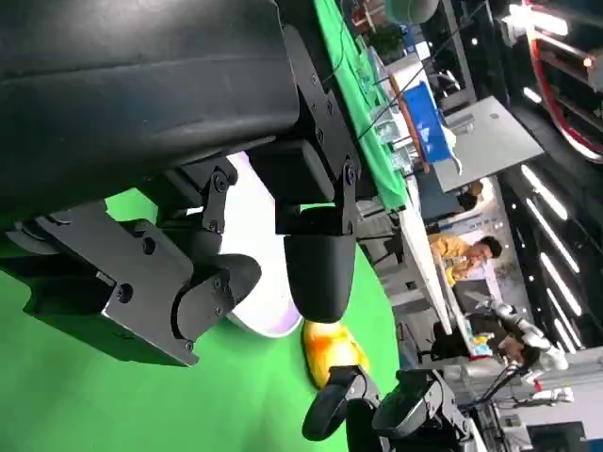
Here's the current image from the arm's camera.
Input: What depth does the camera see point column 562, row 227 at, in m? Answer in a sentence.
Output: Its depth is about 4.8 metres.
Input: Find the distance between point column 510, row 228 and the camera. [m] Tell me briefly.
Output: Close to 5.1 metres.
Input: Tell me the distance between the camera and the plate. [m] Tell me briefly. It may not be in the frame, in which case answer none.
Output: Roughly 0.3 metres.
